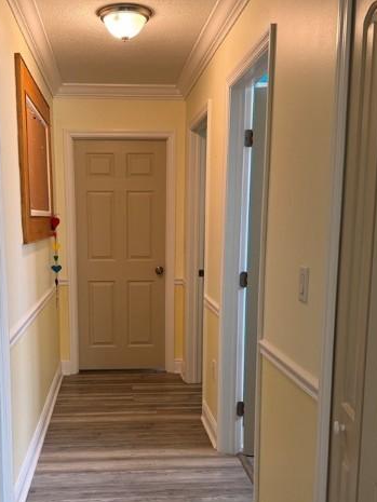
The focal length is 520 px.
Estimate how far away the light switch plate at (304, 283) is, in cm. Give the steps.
Opposite edges: (304, 267), (302, 304)
Actual size ≈ 12.4 cm
Size in pixels = √((304 − 302)² + (304 − 267)²) = 37 px
Distance = focal length × actual size / size in pixels = 520 × 12.4 / 37 = 174.3 cm
